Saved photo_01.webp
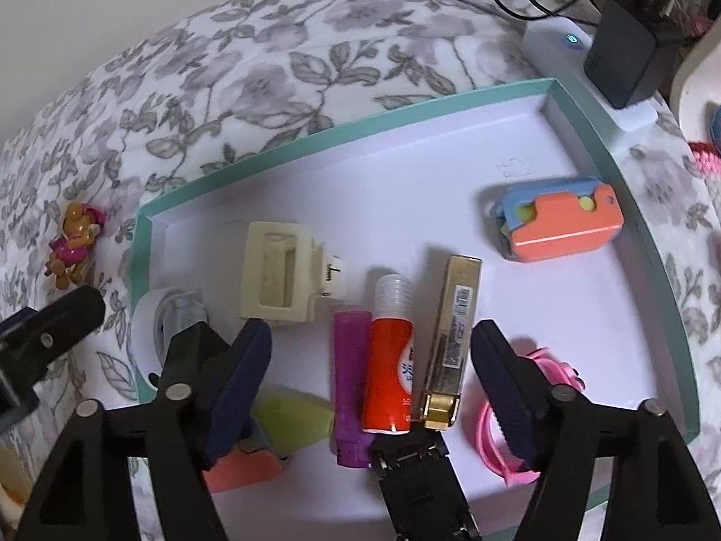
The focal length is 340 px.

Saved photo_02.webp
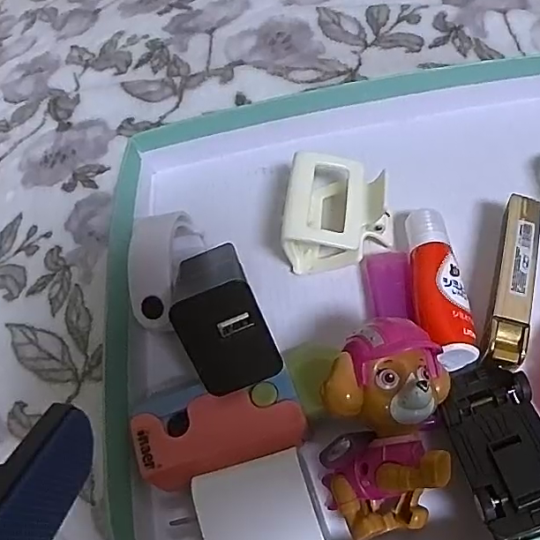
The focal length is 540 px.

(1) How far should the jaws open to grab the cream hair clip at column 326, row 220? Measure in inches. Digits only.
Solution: 1.9
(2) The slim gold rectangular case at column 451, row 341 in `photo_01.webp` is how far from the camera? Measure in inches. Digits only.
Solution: 5.7
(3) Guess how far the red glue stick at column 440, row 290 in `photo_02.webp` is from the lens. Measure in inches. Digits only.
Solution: 8.4
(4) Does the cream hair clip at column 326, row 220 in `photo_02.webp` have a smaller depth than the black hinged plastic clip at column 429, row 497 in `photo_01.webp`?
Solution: No
